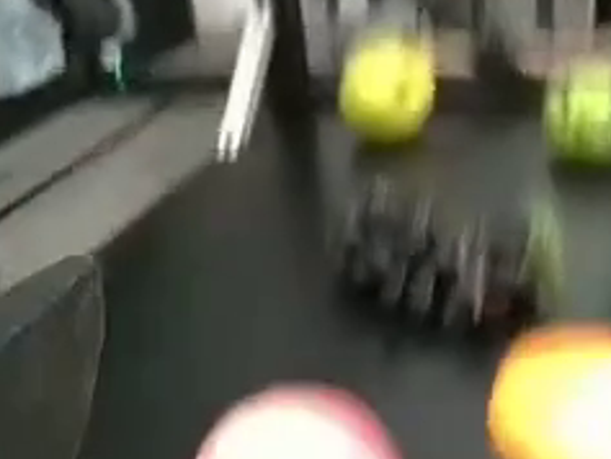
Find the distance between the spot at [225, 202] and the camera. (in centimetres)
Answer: It's roughly 59.1 centimetres from the lens.
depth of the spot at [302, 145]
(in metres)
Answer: About 0.663 metres.
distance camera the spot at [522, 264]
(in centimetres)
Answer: Estimated at 42.1 centimetres.
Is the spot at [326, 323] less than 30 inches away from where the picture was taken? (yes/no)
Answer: yes
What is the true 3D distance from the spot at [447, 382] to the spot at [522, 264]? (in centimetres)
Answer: About 7.8 centimetres.
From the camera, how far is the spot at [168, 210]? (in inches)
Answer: The camera is 23.5 inches from the spot at [168, 210].
